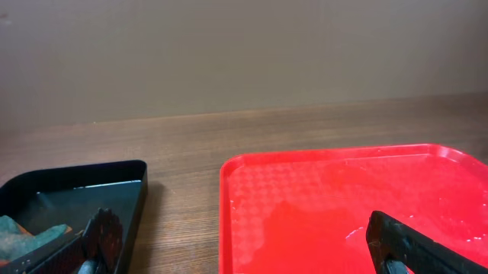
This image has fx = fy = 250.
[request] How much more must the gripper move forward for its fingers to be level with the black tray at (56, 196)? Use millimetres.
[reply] about 209 mm
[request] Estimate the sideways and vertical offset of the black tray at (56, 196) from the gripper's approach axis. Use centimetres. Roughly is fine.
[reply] 27 cm left, 16 cm down
